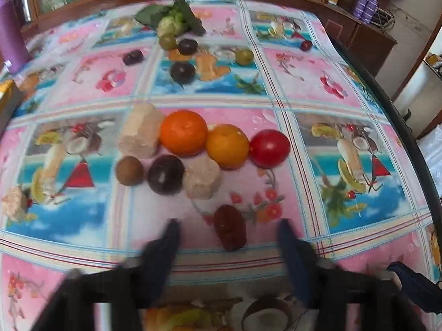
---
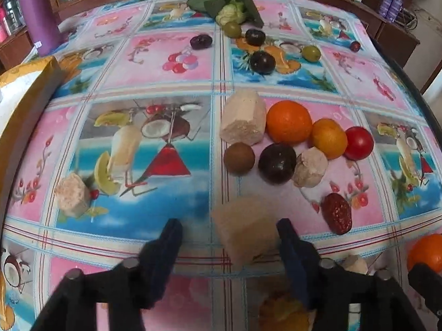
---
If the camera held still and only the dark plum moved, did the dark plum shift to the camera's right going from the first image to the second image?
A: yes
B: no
A
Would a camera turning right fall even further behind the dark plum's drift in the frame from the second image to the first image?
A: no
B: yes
B
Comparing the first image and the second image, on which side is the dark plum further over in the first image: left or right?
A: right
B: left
B
